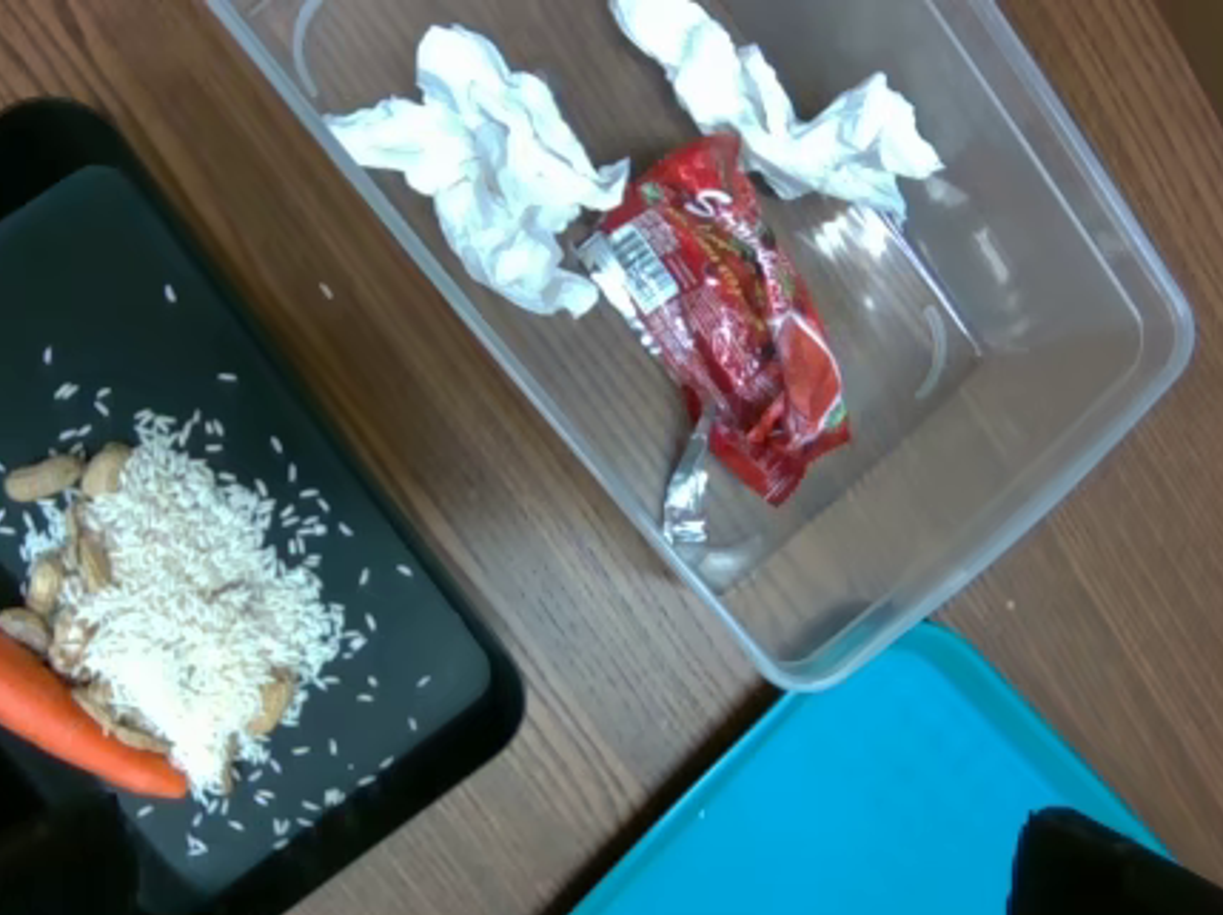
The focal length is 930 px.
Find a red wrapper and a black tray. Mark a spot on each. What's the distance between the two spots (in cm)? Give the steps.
Red wrapper: at (691, 266), depth ≈ 34.7 cm
Black tray: at (12, 280), depth ≈ 33.0 cm
Difference across the image ≈ 24.6 cm
Depth difference = 34.7 − 33.0 = 1.7 cm
Distance = √(difference across the image² + depth difference²) = √(24.6² + 1.7²) = 24.7 cm
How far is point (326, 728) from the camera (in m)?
0.361
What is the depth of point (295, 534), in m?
0.353
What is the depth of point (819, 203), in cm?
37.7
